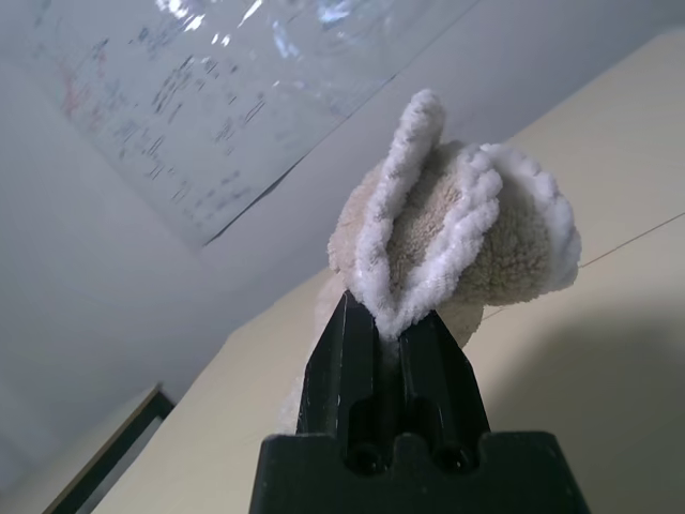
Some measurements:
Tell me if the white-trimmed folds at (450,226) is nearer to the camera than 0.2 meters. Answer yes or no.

Yes.

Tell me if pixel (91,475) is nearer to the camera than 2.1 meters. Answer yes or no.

Yes.

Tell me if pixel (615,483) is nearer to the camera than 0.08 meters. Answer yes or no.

No.

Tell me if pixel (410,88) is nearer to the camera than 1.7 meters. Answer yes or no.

Yes.

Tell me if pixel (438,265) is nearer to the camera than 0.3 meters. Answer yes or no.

Yes.

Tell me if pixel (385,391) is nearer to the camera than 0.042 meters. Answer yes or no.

No.

